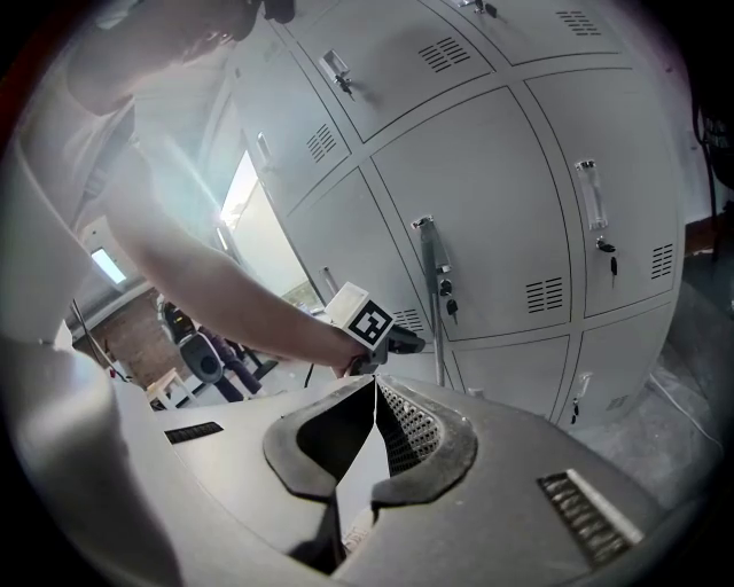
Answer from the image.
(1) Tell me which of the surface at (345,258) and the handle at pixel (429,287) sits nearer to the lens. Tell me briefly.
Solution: The handle at pixel (429,287) is nearer.
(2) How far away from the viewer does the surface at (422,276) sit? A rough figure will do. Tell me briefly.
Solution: 333 millimeters or so.
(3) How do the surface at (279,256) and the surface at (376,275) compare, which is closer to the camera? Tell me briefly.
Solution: The surface at (376,275) is closer.
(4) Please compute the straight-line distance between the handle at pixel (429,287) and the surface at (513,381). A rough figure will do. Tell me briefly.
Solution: Straight line: 318 millimeters.
